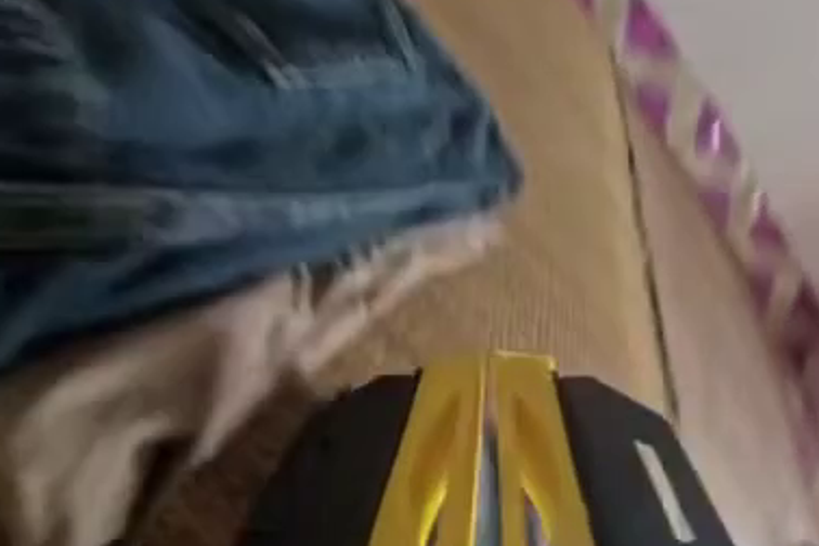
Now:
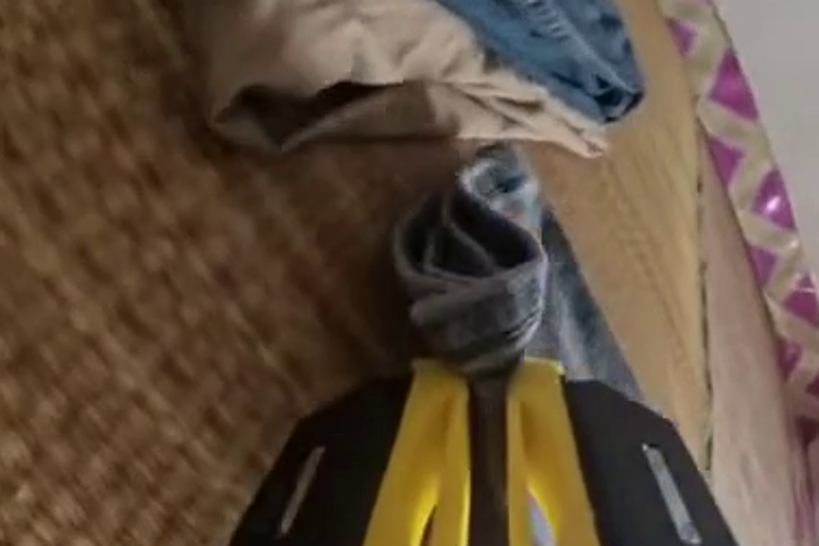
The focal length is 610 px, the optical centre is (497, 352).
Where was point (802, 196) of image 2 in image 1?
[742, 120]
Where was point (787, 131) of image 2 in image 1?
[712, 61]
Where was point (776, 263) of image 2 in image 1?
[731, 198]
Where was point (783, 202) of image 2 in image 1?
[724, 132]
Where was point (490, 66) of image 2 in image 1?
[322, 284]
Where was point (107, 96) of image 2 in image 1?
out of view
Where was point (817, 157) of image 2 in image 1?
[749, 81]
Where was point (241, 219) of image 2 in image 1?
out of view
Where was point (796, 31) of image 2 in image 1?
out of view
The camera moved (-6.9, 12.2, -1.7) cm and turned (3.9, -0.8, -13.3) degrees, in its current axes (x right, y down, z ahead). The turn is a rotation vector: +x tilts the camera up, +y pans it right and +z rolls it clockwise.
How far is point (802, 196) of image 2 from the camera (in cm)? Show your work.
Match in image 1: (742, 120)
Lens distortion: too large to triangulate
Estimated depth ≈ 208.1 cm
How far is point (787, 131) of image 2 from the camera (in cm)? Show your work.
Match in image 1: (712, 61)
Lens distortion: too large to triangulate
Estimated depth ≈ 195.8 cm
